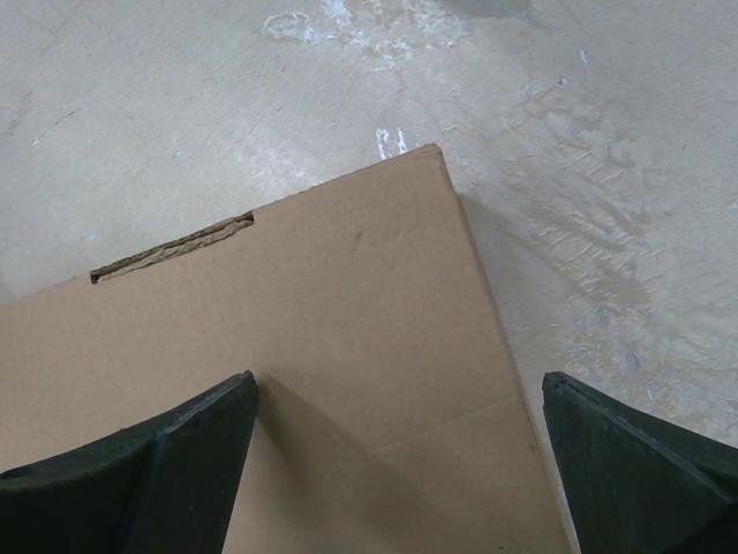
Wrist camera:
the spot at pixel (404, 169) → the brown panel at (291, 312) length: 5.4 centimetres
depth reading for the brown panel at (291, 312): 15.2 centimetres
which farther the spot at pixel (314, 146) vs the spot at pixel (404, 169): The spot at pixel (314, 146)
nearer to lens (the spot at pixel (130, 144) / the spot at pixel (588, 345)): The spot at pixel (588, 345)
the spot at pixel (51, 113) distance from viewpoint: 25.3 centimetres
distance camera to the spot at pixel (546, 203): 19.5 centimetres
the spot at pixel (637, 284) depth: 18.5 centimetres
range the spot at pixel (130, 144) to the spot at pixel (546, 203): 19.0 centimetres
